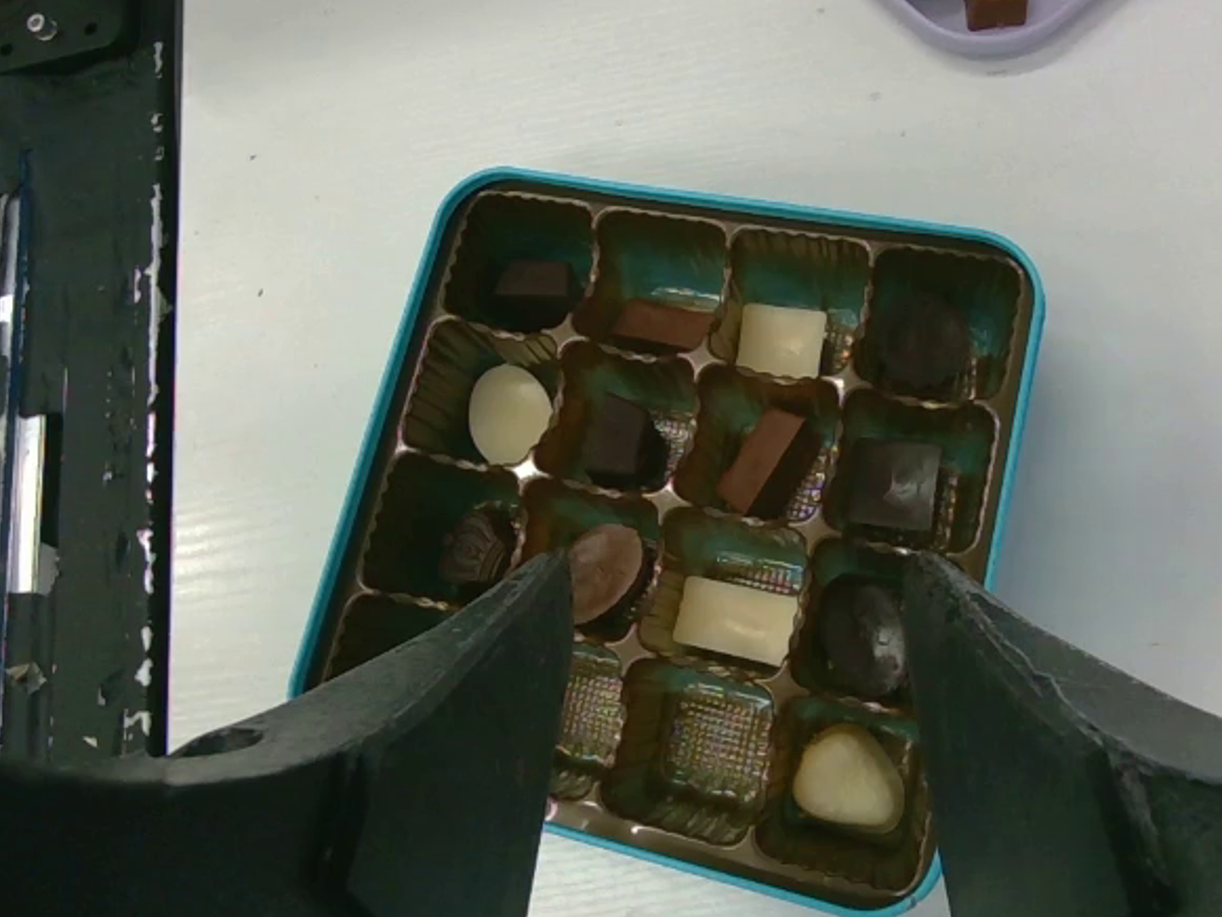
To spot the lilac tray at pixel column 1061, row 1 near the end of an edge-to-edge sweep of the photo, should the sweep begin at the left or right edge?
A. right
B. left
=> B
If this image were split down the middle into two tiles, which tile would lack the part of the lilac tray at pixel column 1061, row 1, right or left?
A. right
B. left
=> B
